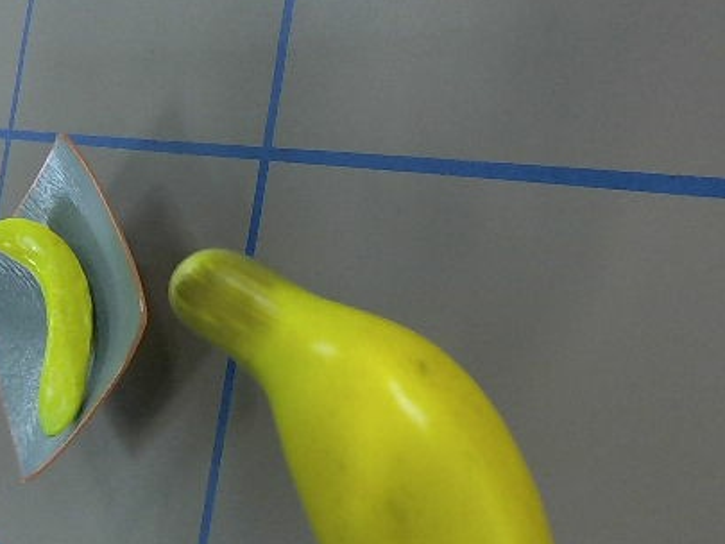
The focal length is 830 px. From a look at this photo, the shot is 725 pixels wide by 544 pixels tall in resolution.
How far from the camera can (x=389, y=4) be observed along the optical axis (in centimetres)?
54.0

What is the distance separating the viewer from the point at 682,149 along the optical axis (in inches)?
16.01

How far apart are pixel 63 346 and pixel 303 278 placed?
0.20m

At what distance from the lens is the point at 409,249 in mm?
514

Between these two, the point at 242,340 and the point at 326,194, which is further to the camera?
the point at 326,194

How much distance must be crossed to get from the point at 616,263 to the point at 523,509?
314 mm

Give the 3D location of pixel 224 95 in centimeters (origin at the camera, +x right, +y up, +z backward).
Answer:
(-10.8, 13.8, -64.3)

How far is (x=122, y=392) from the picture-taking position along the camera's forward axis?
27.53 inches

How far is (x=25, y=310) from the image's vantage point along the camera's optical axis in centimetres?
70.9

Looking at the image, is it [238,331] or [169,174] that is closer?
[238,331]

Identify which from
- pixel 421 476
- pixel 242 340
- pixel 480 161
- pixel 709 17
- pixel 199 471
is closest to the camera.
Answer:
pixel 421 476

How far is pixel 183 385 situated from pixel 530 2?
1.256 ft

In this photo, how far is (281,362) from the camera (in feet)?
0.48

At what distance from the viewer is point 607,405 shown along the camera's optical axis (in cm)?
42.3

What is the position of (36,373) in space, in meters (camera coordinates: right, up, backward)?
(-0.263, -0.081, -0.680)

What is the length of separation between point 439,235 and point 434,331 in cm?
5.8

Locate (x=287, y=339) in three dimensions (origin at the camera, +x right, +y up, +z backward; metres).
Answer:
(-0.013, -0.012, -0.147)

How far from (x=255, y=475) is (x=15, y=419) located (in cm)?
23.2

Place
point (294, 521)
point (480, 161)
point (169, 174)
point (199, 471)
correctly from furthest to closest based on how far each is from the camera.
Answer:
point (169, 174)
point (199, 471)
point (294, 521)
point (480, 161)

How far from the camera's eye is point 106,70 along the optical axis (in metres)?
0.76

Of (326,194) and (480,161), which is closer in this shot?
(480,161)

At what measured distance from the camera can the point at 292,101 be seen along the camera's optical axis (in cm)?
59.3
